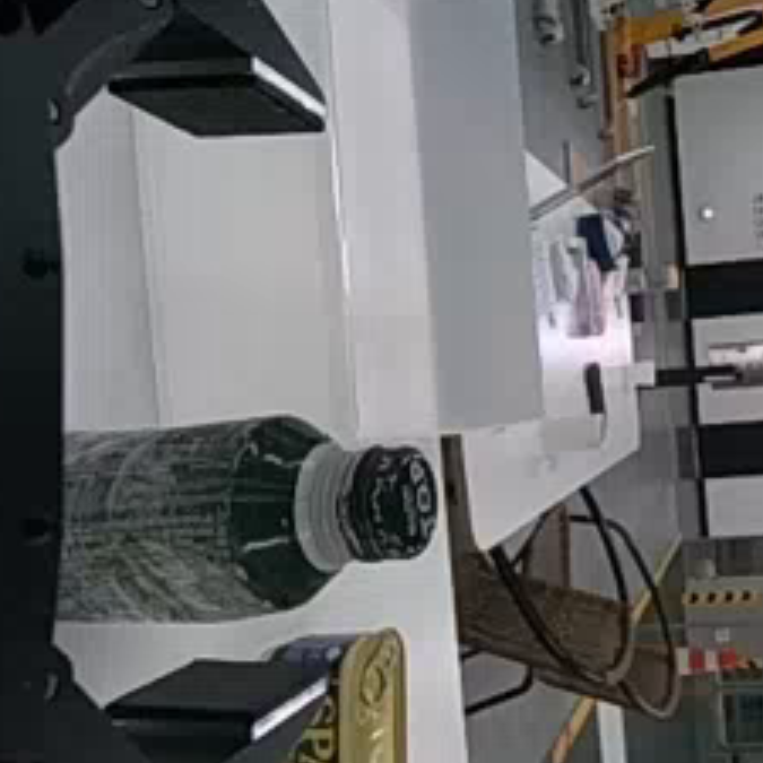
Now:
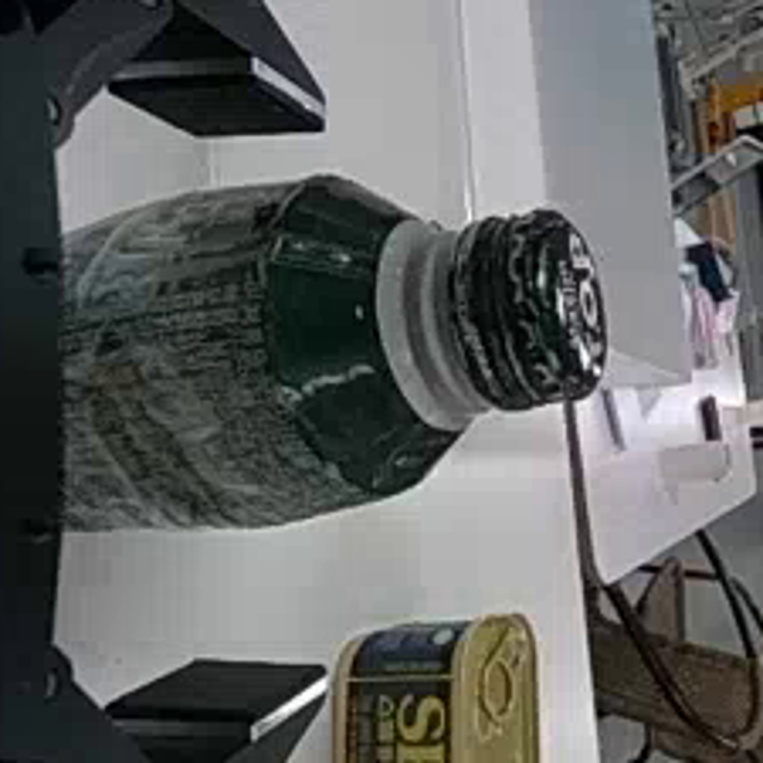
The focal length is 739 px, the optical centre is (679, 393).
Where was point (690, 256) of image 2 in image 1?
[580, 228]
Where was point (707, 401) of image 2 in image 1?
[591, 368]
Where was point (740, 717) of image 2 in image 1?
[610, 654]
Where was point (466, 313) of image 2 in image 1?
[348, 525]
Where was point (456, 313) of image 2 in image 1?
[342, 525]
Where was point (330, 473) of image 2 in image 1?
[267, 606]
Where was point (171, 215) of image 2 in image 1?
[162, 452]
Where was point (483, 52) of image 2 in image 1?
[369, 138]
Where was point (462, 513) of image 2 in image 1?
hidden
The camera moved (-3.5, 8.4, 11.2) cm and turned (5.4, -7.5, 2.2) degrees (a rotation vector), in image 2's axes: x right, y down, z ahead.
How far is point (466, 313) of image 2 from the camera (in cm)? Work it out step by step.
Match in image 1: (348, 525)
Lens distortion: small
With the camera's turn undone = (348, 525) rotated by (-5.4, 7.5, -2.2) degrees = (459, 601)
Parallax in y = 601 - 313 = 288 px
Pixels from centre = 601 - 393 = 208 px
Depth = (focal length * move down - pixels from centre * move ahead) / parallax = (739 * 8.4 - 208 * 11.2) / 288 = (6207.6 - 2329.6) / 288 = 3878 / 288 = 13.5 cm
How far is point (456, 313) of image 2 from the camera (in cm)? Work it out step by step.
Match in image 1: (342, 525)
Lens distortion: small
With the camera's turn undone = (342, 525) rotated by (-5.4, 7.5, -2.2) degrees = (453, 601)
Parallax in y = 601 - 313 = 288 px
Pixels from centre = 601 - 393 = 208 px
Depth = (focal length * move down - pixels from centre * move ahead) / parallax = (739 * 8.4 - 208 * 11.2) / 288 = (6207.6 - 2329.6) / 288 = 3878 / 288 = 13.5 cm
